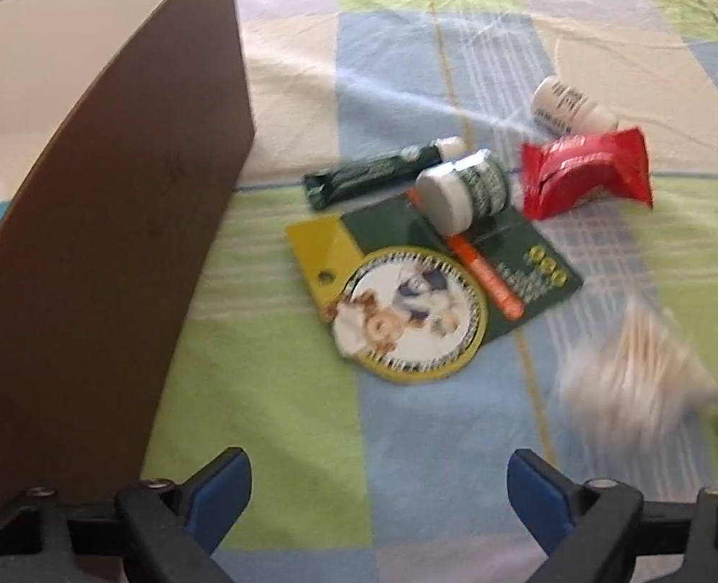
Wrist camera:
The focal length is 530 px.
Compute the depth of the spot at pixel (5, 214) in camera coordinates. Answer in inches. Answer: 4.1 in
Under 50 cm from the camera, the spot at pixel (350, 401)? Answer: yes
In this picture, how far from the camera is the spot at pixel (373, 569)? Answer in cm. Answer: 17.1 cm
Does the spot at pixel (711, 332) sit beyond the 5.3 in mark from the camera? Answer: yes
